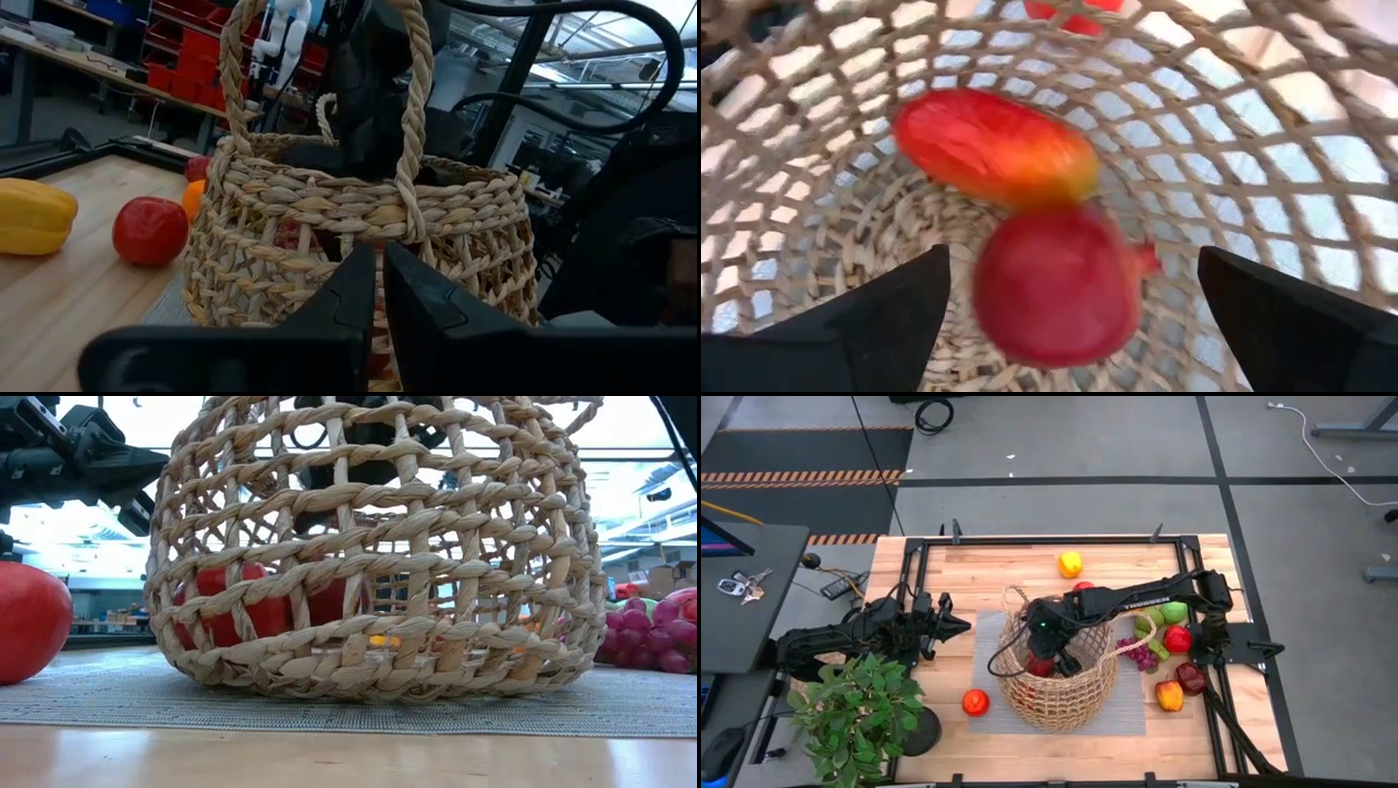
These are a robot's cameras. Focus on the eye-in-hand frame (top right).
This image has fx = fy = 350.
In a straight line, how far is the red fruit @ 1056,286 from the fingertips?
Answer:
The fingertips are 58mm from the red fruit @ 1056,286.
